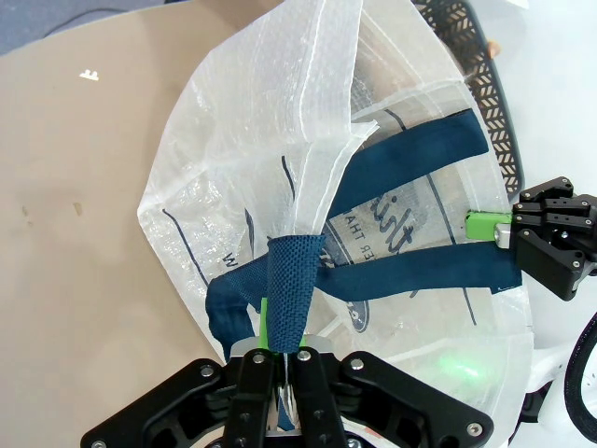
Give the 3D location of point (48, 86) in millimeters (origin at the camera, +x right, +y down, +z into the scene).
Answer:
(-243, -146, 256)

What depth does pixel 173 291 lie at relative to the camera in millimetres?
327

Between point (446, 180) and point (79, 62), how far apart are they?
0.362 m

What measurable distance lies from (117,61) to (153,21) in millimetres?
64

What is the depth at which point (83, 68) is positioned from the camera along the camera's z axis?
0.273 meters

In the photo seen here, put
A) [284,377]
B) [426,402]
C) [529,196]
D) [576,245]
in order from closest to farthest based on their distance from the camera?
[426,402] → [284,377] → [576,245] → [529,196]

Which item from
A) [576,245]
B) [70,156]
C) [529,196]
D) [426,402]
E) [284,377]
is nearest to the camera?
[426,402]

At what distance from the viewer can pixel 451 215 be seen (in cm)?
24.9

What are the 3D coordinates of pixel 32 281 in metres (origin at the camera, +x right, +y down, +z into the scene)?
(-0.248, 0.048, 0.256)

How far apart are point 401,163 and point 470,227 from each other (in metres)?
0.075

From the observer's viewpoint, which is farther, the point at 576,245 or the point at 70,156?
the point at 70,156

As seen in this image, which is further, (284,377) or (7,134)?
(7,134)

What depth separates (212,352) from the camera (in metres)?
0.347

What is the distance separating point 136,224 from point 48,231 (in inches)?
3.60

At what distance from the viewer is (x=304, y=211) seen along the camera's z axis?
119 mm

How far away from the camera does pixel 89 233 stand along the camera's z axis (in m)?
0.286

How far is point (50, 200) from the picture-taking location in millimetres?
266

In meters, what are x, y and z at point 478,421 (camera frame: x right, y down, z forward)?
(0.050, 0.050, 0.070)

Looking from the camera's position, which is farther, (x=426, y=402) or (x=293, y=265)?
(x=293, y=265)

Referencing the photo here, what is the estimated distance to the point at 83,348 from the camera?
0.919ft

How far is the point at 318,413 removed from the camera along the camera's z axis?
7.9 cm

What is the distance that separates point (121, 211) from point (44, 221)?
0.081m

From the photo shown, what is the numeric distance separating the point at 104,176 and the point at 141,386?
0.716 feet
